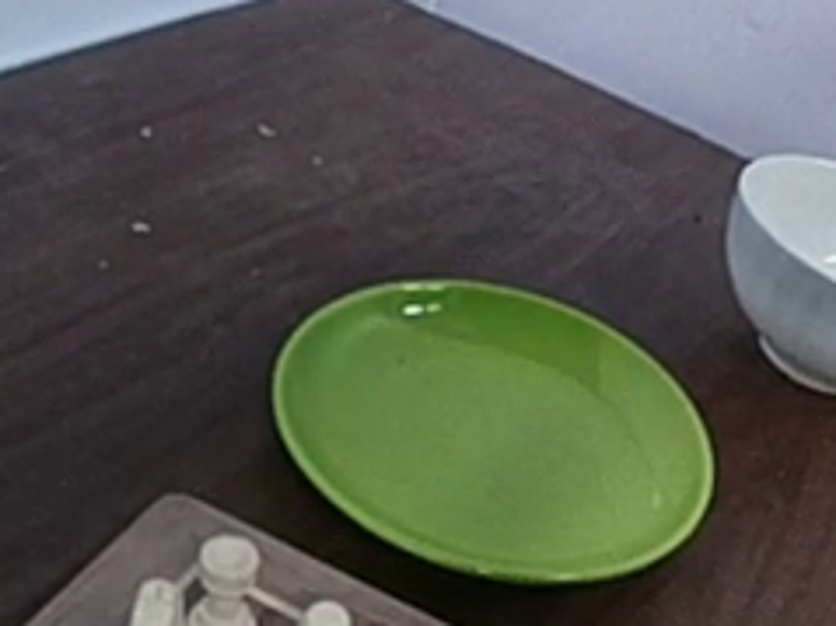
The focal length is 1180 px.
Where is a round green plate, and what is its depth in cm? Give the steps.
Position in the image: (470, 421)
Edges: (278, 378), (712, 486)
Size in pixels = √((712 − 278)² + (486 − 378)²) = 447 px
Real size ≈ 14.9 cm
Depth = focal length × real size / size in pixels = 1180 × 14.9 / 447 = 39.3 cm
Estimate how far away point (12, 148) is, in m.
0.530
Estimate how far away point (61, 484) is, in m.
0.362
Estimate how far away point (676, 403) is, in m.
0.401
